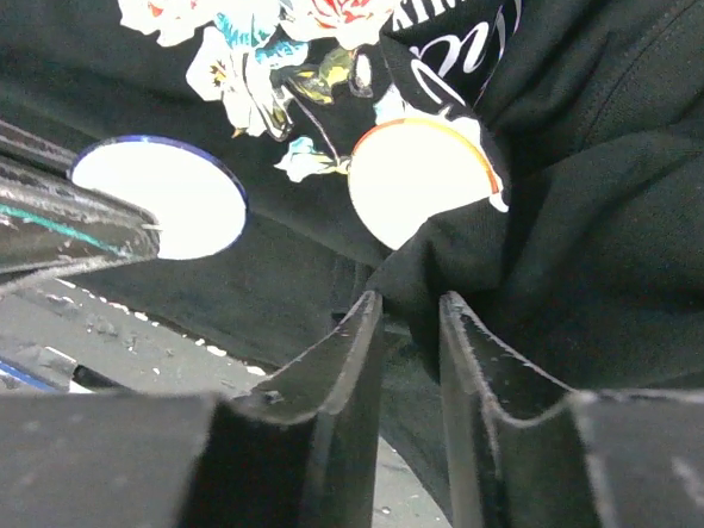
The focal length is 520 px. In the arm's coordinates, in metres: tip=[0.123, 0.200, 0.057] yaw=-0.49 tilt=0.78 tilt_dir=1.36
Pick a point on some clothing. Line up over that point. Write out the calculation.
Clothing: at (698, 259)
Where the gripper would land: (411, 301)
Offset right in the picture: about 0.074 m
Offset up in the picture: about 0.016 m
Picture right, in the arm's axes = (cos(yaw), sin(yaw)) = (cos(-0.49), sin(-0.49)) = (0.882, -0.471)
Picture up, in the arm's axes = (-sin(yaw), cos(yaw)) = (0.471, 0.882)
Move = offset right * picture right + offset up * picture up = 0.074 * (0.882, -0.471) + 0.016 * (0.471, 0.882) = (0.073, -0.021) m
New position = tip + move = (0.123, 0.200) + (0.073, -0.021) = (0.196, 0.179) m
Length of the move = sqrt(0.073^2 + (-0.021)^2) = 0.076 m
Lined up already (within 0.02 m)? 0.076 >= 0.02, so no
